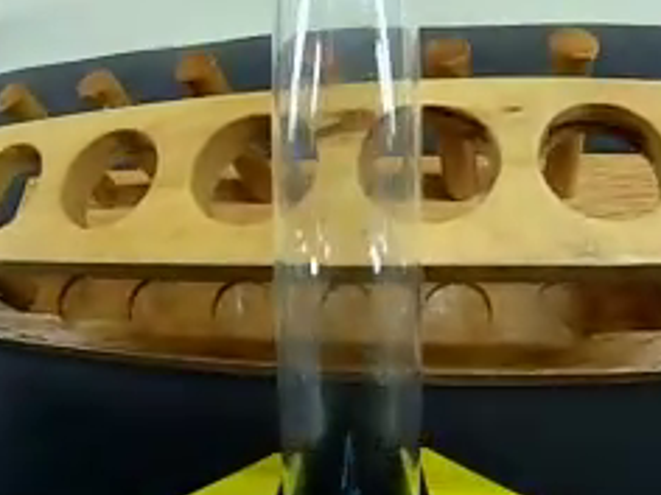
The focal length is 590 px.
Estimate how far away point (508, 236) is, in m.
0.09
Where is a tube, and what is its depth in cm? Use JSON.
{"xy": [345, 46], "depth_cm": 8.5}
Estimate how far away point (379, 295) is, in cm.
8.4
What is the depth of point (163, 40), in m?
1.44
